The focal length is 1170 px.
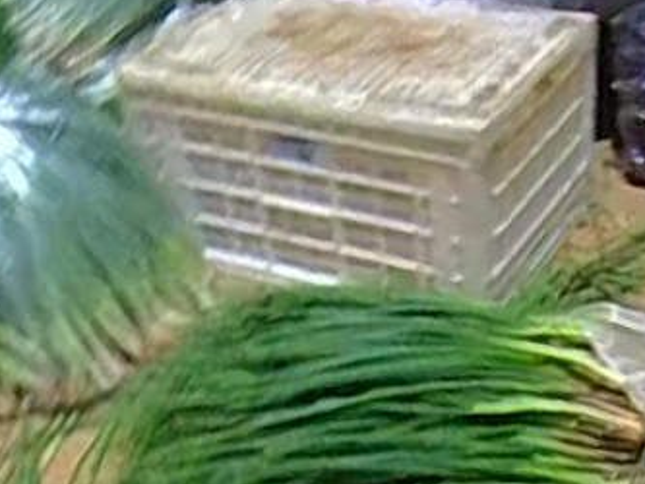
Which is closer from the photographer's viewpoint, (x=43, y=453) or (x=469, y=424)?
(x=469, y=424)

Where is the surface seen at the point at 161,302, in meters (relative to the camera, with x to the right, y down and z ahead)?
(-0.199, 0.076, 1.444)

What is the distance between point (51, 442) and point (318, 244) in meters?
0.419

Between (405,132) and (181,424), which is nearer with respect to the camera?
(181,424)

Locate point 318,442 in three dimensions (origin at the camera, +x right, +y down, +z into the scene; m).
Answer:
(-0.003, 0.170, 0.987)

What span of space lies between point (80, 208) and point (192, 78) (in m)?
0.236

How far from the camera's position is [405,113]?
1.377m

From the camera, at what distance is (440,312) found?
104.8cm

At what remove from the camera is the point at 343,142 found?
143.1cm

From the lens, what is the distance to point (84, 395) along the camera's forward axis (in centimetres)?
139.0

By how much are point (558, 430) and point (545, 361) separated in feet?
0.205

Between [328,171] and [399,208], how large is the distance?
10.5cm

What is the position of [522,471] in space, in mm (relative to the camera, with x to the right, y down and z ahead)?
(172, 198, 998)

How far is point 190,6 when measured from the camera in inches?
65.27

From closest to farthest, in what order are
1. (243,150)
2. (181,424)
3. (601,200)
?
(181,424) → (243,150) → (601,200)

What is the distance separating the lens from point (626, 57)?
1609 mm

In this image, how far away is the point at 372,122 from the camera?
55.11 inches

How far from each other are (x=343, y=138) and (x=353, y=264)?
178 millimetres

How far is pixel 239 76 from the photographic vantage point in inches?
60.15

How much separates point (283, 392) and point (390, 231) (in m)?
0.483

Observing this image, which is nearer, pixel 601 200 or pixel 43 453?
pixel 43 453

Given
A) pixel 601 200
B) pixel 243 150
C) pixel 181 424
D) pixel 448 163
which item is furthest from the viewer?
pixel 601 200

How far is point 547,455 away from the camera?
1.007 metres
